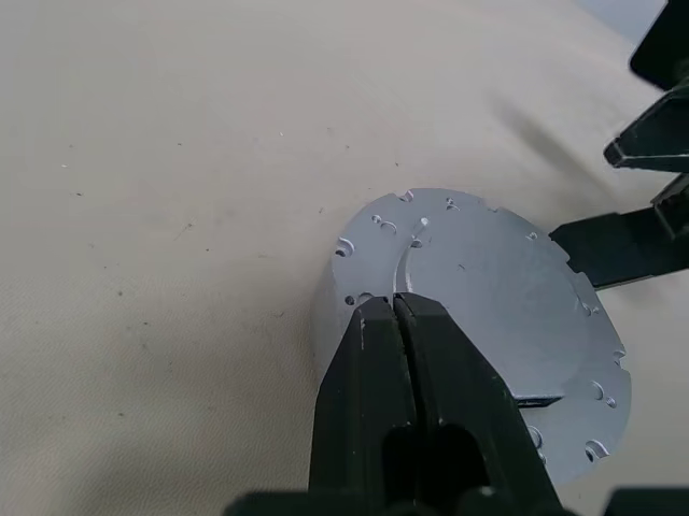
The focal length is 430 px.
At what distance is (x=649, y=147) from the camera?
0.416 feet

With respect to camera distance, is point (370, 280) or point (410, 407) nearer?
point (410, 407)

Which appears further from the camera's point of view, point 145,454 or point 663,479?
point 663,479

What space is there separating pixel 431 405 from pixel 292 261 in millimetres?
98

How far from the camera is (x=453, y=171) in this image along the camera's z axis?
221mm

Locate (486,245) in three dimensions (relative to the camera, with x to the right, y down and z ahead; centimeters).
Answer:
(4.6, -0.6, 13.8)

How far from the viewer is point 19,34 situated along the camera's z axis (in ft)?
0.543

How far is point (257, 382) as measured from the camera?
0.125 meters

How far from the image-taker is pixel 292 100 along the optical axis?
0.203 meters

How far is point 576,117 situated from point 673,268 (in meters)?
0.211

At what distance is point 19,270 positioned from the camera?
117 mm

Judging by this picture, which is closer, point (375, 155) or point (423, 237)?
point (423, 237)

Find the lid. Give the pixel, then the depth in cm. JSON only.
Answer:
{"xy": [506, 312], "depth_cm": 12.5}

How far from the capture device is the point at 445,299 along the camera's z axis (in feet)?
0.400

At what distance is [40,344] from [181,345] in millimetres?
35

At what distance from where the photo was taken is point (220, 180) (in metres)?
0.160

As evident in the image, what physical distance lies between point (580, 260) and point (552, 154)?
144 mm

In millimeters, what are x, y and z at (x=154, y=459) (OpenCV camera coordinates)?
(-48, 49, 105)
